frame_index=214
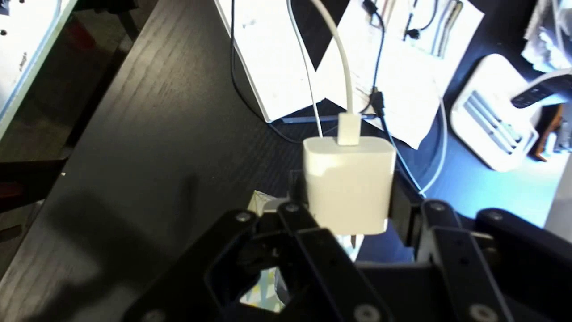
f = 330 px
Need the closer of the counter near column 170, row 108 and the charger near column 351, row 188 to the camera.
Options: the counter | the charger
the charger
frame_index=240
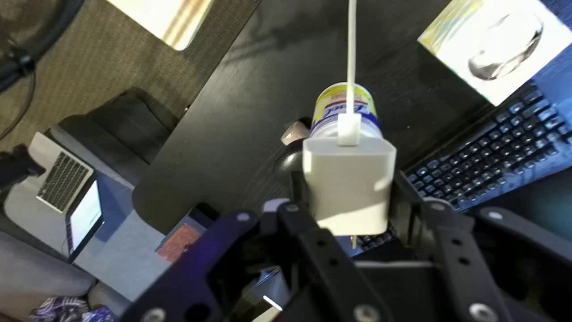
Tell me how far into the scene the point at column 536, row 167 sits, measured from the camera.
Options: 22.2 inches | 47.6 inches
22.2 inches
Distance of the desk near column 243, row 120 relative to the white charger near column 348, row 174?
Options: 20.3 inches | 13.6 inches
20.3 inches
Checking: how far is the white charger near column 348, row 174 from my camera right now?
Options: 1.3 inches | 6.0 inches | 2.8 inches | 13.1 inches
6.0 inches
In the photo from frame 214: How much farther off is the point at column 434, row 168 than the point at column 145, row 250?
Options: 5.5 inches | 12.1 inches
5.5 inches
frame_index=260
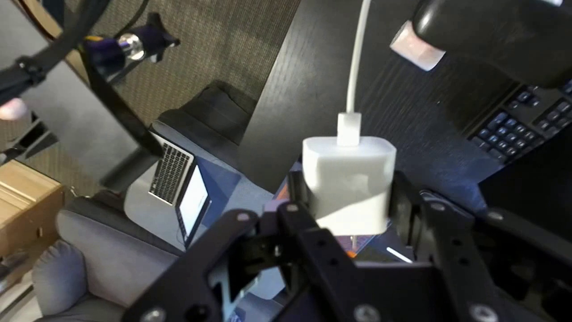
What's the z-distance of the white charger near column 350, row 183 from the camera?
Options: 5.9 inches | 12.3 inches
5.9 inches
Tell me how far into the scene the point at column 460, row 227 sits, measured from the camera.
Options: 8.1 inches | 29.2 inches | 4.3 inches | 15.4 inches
4.3 inches
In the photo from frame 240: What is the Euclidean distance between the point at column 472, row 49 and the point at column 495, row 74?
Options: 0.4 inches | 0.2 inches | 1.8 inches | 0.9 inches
1.8 inches
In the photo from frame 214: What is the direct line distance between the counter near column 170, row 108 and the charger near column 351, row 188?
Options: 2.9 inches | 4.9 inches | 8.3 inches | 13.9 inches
13.9 inches
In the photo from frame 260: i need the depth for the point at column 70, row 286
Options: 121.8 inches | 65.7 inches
65.7 inches
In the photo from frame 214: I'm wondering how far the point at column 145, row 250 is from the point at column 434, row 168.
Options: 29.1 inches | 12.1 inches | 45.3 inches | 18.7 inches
18.7 inches
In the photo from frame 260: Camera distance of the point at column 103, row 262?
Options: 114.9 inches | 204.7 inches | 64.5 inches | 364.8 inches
64.5 inches
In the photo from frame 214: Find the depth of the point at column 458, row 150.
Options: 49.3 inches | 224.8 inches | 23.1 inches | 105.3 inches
23.1 inches
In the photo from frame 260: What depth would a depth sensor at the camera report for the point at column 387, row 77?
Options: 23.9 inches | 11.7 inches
23.9 inches
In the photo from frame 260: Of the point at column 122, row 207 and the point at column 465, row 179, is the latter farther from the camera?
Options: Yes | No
No
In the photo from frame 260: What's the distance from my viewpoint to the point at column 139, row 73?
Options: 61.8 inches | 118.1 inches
61.8 inches
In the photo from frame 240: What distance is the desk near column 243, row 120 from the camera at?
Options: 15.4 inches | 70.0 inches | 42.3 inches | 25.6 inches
25.6 inches
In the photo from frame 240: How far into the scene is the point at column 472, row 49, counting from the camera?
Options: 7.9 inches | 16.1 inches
16.1 inches
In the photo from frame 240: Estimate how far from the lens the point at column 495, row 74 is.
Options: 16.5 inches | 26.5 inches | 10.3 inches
16.5 inches
